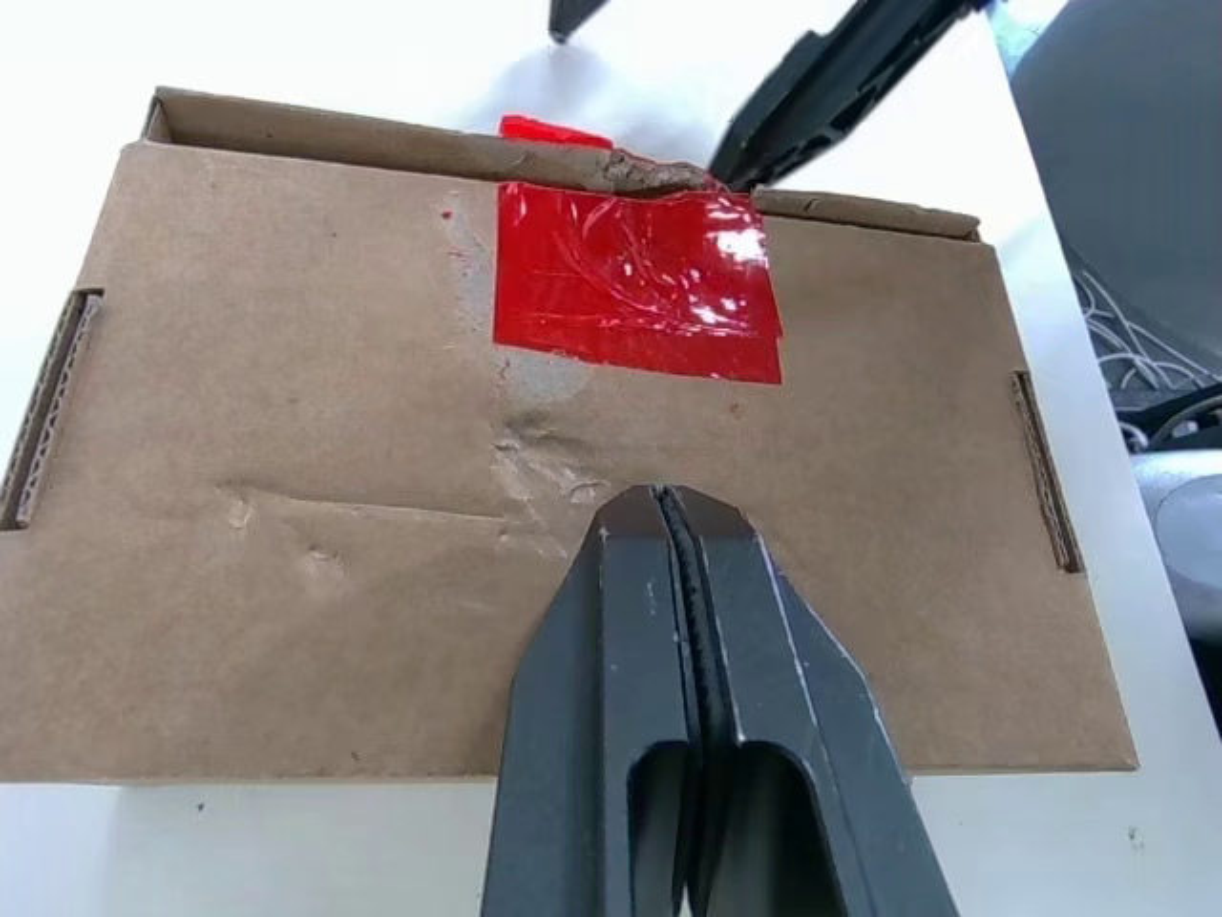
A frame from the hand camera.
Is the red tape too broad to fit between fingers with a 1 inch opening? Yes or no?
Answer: yes
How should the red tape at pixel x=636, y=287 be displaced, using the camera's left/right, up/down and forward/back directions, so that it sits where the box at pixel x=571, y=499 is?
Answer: left: 0.4 inches; down: 1.3 inches; back: 0.7 inches
